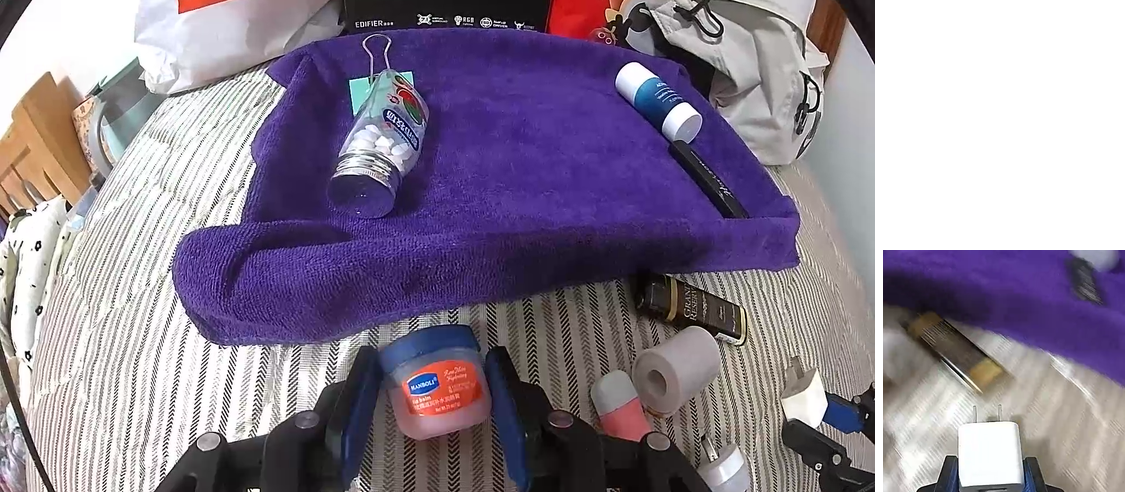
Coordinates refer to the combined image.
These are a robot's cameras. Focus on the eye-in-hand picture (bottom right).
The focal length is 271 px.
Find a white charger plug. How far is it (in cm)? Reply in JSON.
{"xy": [990, 463], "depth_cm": 10.7}
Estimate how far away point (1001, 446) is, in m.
0.11
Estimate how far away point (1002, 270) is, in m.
0.21
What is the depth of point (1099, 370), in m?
0.16
